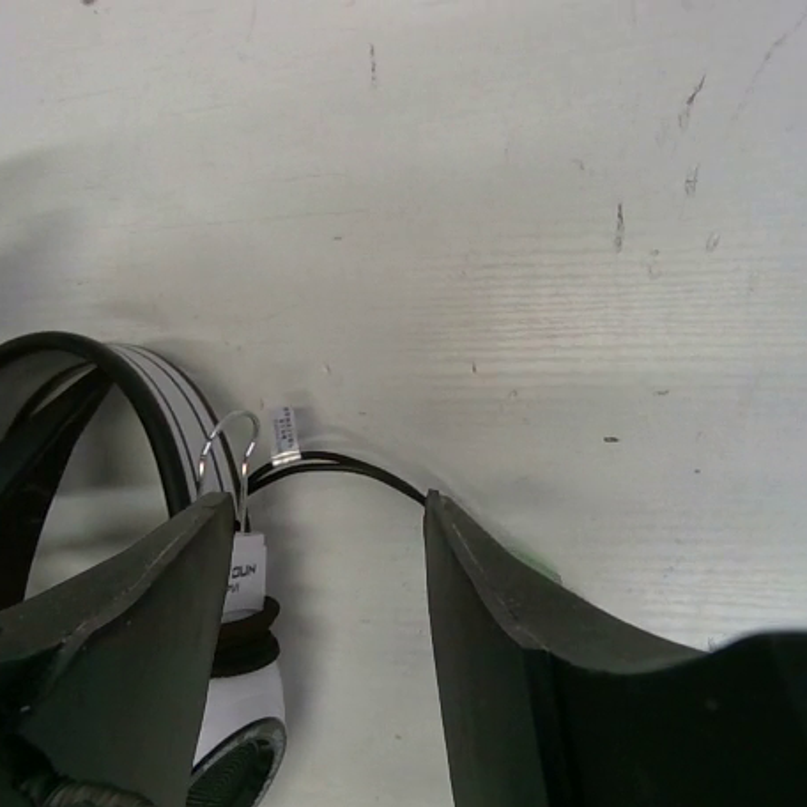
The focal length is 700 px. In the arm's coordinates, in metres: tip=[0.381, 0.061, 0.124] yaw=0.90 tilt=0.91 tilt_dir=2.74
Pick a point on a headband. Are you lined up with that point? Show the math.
Headband: at (153, 399)
Going straight down, the gripper lands at: (436, 474)
Error right in the image ≈ -0.083 m
Error up in the image ≈ 0.026 m
Image right, in the arm's axes = (cos(yaw), sin(yaw)) = (cos(0.90), sin(0.90)) = (0.622, 0.783)
Image up, in the arm's axes = (-sin(yaw), cos(yaw)) = (-0.783, 0.622)
Move = error right × image right + error up × image up = -0.083 × (0.622, 0.783) + 0.026 × (-0.783, 0.622) = (-0.072, -0.049) m
Target = tip + move = (0.381, 0.061) + (-0.072, -0.049) = (0.309, 0.012) m
Distance to move = √((-0.072)² + (-0.049)²) = 0.087 m
Lined up (within 0.02 m)? 0.087 ≥ 0.02, so no
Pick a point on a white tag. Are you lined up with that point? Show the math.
White tag: at (285, 432)
Going straight down, the gripper lands at: (436, 474)
Error right in the image ≈ -0.059 m
Error up in the image ≈ 0.015 m
Image right, in the arm's axes = (cos(yaw), sin(yaw)) = (cos(0.90), sin(0.90)) = (0.622, 0.783)
Image up, in the arm's axes = (-sin(yaw), cos(yaw)) = (-0.783, 0.622)
Move = error right × image right + error up × image up = -0.059 × (0.622, 0.783) + 0.015 × (-0.783, 0.622) = (-0.048, -0.037) m
Target = tip + move = (0.381, 0.061) + (-0.048, -0.037) = (0.333, 0.024) m
Distance to move = √((-0.048)² + (-0.037)²) = 0.061 m
Lined up (within 0.02 m)? 0.061 ≥ 0.02, so no
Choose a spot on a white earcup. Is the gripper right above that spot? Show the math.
White earcup: at (243, 705)
Going straight down, the gripper lands at: (436, 474)
Error right in the image ≈ -0.050 m
Error up in the image ≈ -0.072 m
Image right, in the arm's axes = (cos(yaw), sin(yaw)) = (cos(0.90), sin(0.90)) = (0.622, 0.783)
Image up, in the arm's axes = (-sin(yaw), cos(yaw)) = (-0.783, 0.622)
Move = error right × image right + error up × image up = -0.050 × (0.622, 0.783) + (-0.072) × (-0.783, 0.622) = (0.025, -0.084) m
Target = tip + move = (0.381, 0.061) + (0.025, -0.084) = (0.406, -0.023) m
Distance to move = √(0.025² + (-0.084)²) = 0.088 m
Lined up (within 0.02 m)? 0.088 ≥ 0.02, so no
